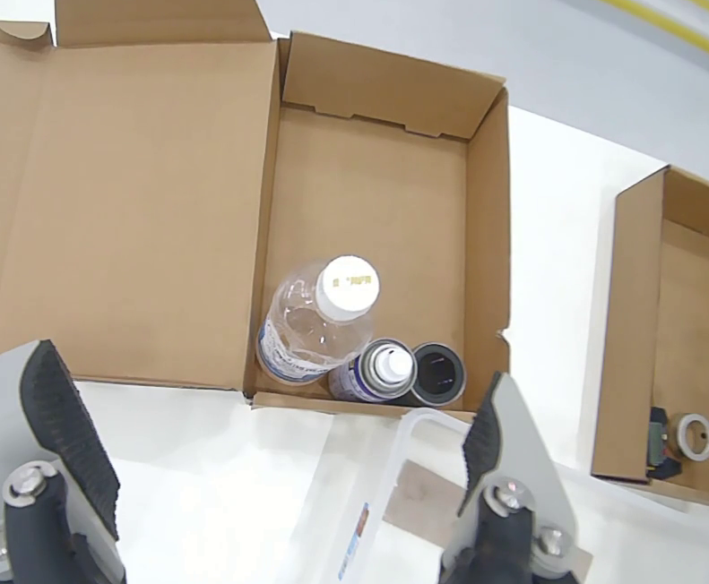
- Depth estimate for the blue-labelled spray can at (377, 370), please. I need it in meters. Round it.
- 0.30 meters
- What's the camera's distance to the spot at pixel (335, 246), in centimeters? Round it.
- 43 centimeters
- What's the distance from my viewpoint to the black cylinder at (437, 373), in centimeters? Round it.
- 35 centimeters
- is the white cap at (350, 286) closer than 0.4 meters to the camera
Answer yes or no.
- yes
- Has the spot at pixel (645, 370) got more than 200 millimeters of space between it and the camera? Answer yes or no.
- yes
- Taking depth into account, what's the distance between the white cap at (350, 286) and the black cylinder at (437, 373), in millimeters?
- 162 millimeters
